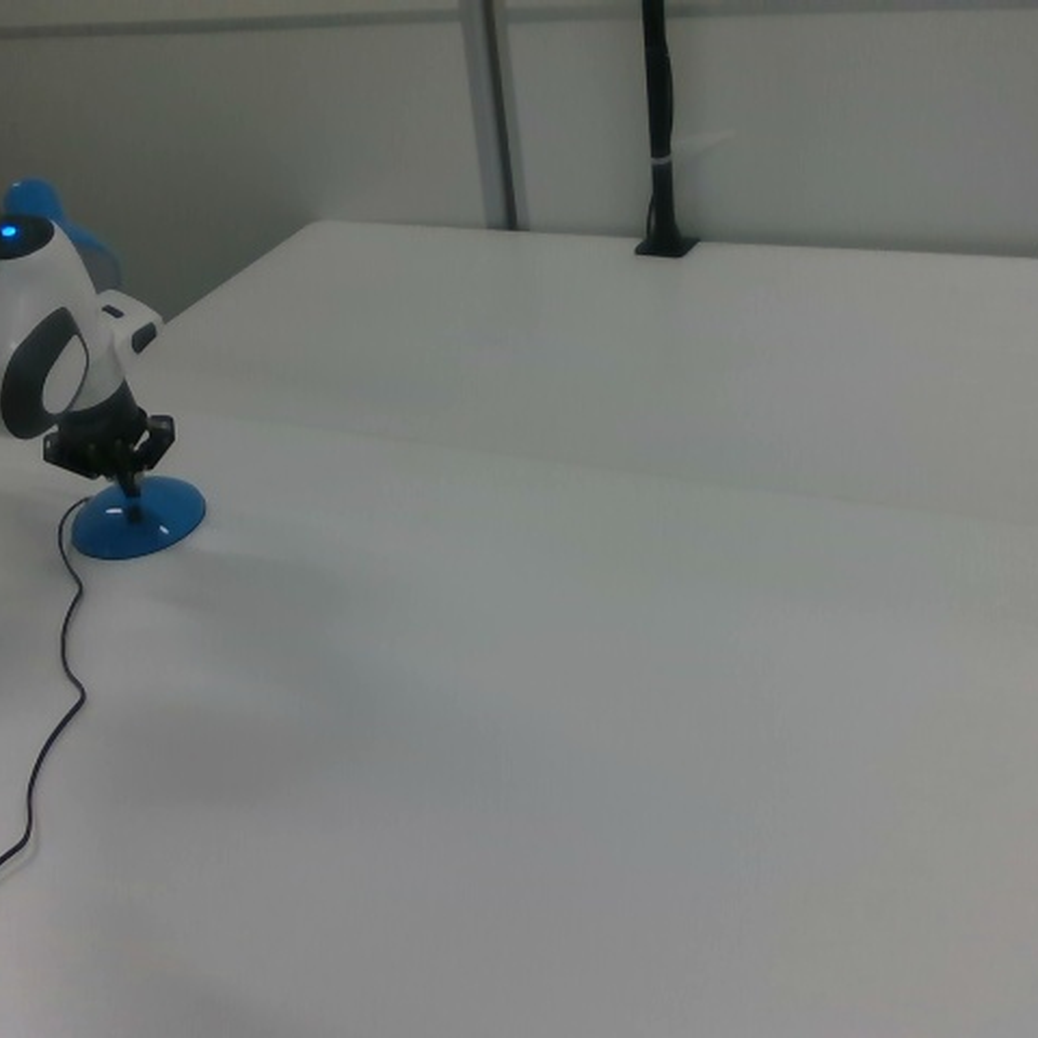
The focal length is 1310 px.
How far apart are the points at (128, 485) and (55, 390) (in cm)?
28.7
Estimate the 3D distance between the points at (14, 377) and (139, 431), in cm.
24.3
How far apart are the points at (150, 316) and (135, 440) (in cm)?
13.4
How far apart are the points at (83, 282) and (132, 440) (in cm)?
21.3
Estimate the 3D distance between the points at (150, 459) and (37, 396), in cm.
26.3
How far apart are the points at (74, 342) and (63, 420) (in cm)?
15.0
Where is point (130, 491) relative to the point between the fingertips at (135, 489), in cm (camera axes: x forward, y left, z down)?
-1.3, 0.1, 0.3
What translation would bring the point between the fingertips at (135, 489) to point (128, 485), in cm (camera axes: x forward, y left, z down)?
-1.8, 0.2, -0.4
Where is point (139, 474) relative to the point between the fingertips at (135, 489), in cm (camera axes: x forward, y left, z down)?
-2.9, -1.2, -1.5
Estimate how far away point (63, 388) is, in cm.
107.4
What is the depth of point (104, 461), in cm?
128.7
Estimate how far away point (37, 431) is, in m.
1.073
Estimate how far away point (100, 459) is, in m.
1.283
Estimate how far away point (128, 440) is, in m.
1.275
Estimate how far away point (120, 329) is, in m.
1.184
